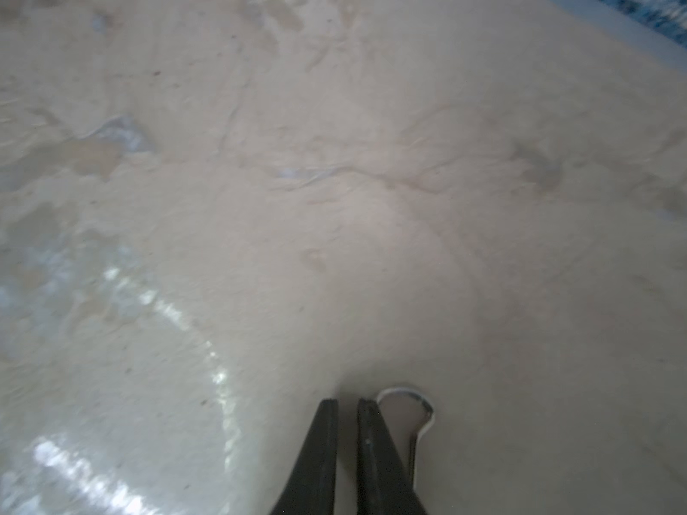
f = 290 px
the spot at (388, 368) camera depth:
10.2 cm
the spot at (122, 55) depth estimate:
11.6 cm
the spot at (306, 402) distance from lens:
10.0 cm
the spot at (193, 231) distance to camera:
10.7 cm
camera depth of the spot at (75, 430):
9.8 cm
